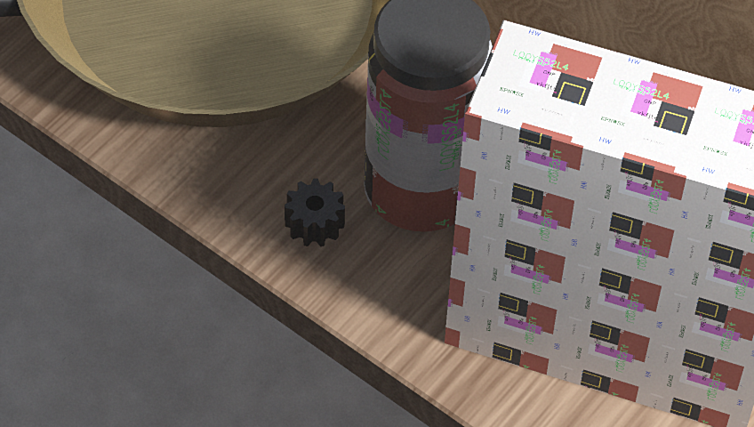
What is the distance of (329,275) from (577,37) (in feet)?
0.623

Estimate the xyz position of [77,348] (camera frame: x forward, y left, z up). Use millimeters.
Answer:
(2367, 296, -133)

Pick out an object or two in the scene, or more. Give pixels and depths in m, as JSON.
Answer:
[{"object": "jar", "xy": [421, 107], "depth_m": 1.245}]

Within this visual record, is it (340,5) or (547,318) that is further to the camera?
(340,5)

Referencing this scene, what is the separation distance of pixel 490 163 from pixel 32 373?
1269mm

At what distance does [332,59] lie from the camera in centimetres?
141.0

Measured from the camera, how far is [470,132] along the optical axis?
114.2 cm

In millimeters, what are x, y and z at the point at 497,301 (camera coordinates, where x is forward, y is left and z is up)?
(1254, -63, -46)

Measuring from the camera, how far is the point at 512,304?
125.2cm

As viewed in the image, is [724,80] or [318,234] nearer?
[724,80]

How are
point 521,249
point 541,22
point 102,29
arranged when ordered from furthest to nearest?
1. point 102,29
2. point 541,22
3. point 521,249

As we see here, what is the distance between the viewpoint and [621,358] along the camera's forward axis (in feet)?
4.125

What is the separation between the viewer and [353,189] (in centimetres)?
136.3

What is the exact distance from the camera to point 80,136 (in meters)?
1.379

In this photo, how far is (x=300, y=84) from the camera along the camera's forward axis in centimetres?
139.9

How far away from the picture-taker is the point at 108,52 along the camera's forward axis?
1.409 metres

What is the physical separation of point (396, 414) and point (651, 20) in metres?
1.133

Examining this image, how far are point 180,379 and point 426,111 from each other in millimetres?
1144
